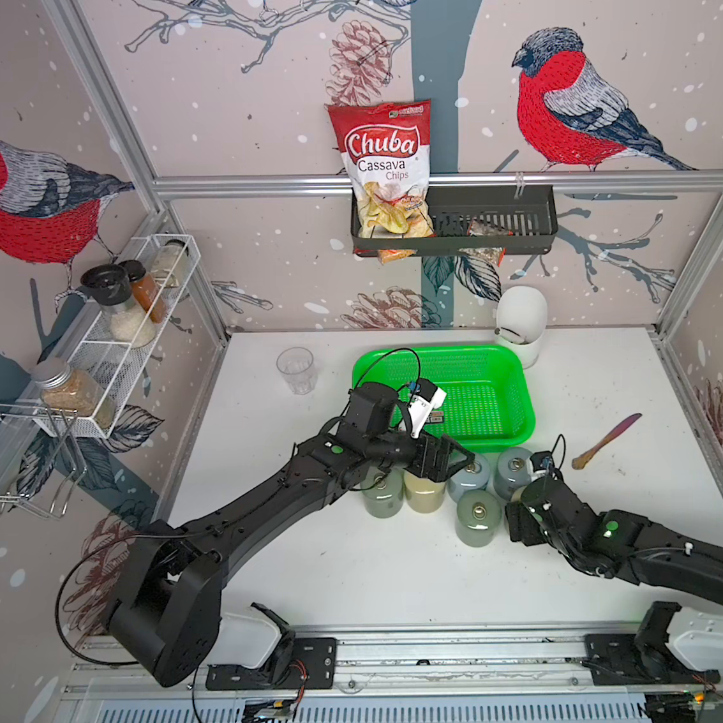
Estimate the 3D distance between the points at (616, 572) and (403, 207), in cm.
69.8
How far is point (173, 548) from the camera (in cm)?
45.4
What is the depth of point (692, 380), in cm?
116.5
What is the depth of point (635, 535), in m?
0.585
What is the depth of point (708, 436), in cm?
107.3
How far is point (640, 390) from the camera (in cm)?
110.6
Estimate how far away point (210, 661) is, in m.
0.515
